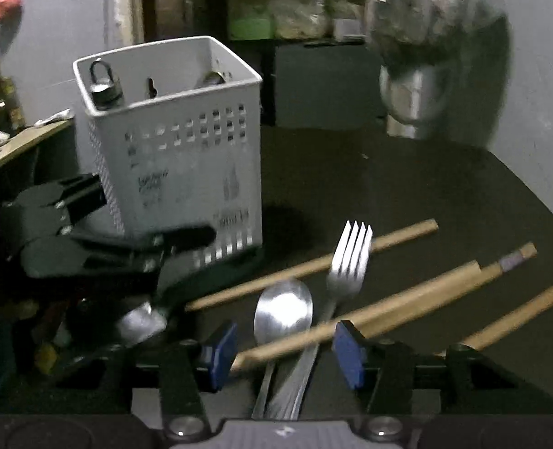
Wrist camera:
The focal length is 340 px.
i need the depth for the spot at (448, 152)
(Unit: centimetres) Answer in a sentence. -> Looking through the camera, the spot at (448, 152) is about 50.0 cm away.
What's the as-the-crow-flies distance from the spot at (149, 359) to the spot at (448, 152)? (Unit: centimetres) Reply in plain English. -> Straight-line distance, the spot at (149, 359) to the spot at (448, 152): 54.8 cm.
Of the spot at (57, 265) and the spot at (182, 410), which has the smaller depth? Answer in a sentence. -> Depth-wise, of the spot at (57, 265) and the spot at (182, 410), the nearer is the spot at (182, 410).
